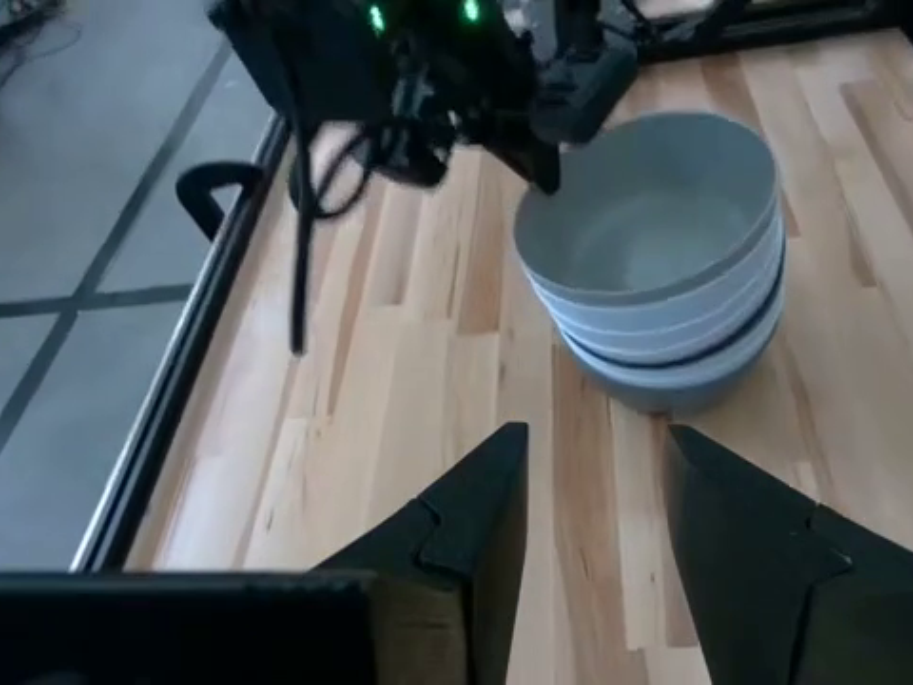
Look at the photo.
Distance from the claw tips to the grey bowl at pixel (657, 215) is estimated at thirteen inches.
